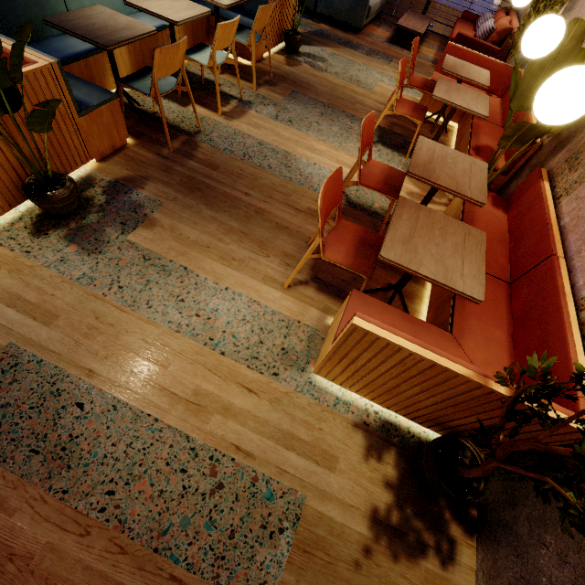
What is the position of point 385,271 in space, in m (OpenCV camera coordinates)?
(0.85, -0.19, 2.69)

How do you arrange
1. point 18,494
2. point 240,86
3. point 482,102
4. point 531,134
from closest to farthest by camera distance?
point 18,494
point 531,134
point 482,102
point 240,86

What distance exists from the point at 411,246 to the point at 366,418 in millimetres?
1153

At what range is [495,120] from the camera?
13.1 feet

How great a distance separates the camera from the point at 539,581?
1.30 m

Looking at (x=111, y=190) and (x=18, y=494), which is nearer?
(x=18, y=494)

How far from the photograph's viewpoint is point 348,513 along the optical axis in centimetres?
164

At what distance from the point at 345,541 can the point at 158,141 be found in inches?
146

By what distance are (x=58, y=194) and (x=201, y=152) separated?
1.45 m

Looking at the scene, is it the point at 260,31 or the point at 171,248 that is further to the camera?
the point at 260,31

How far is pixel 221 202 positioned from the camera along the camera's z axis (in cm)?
277

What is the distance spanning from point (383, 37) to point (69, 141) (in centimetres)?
719

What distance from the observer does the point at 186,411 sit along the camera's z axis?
176 cm

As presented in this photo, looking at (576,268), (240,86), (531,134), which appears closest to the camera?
(576,268)

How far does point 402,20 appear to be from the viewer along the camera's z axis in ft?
20.9

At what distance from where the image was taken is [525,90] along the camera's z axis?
2463mm

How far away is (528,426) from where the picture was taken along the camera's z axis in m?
1.44

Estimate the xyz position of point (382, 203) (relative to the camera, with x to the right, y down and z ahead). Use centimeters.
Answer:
(100, -99, 324)

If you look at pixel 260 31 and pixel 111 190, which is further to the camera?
pixel 260 31

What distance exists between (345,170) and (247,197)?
1.32 m

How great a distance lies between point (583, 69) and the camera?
1.07 m

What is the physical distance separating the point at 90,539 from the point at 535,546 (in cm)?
211

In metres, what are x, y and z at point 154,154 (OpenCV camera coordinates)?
(-1.39, -1.40, 2.96)
